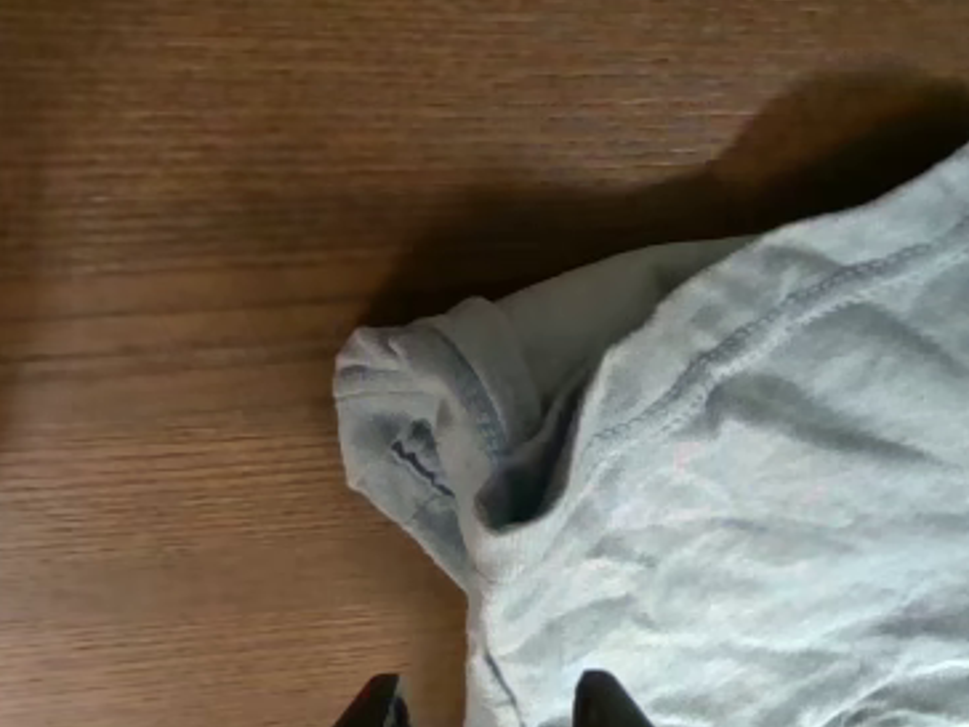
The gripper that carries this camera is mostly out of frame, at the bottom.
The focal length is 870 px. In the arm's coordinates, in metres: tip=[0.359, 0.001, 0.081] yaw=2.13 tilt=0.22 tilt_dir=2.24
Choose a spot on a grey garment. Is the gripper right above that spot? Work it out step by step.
Grey garment: pixel (879, 472)
Going straight down, the gripper lands at: (405, 411)
Error right in the picture ~ 0.104 m
Error up in the picture ~ -0.020 m
Picture right, in the arm's axes = (cos(yaw), sin(yaw)) = (cos(2.13), sin(2.13)) = (-0.531, 0.848)
Picture up, in the arm's axes = (-sin(yaw), cos(yaw)) = (-0.848, -0.531)
Move = error right * picture right + error up * picture up = 0.104 * (-0.531, 0.848) + (-0.020) * (-0.848, -0.531) = (-0.038, 0.099) m
Goal = tip + move = (0.359, 0.001) + (-0.038, 0.099) = (0.321, 0.100) m
Length of the move = sqrt((-0.038)**2 + 0.099**2) = 0.106 m
Lined up (within 0.02 m)? 0.106 >= 0.02, so no
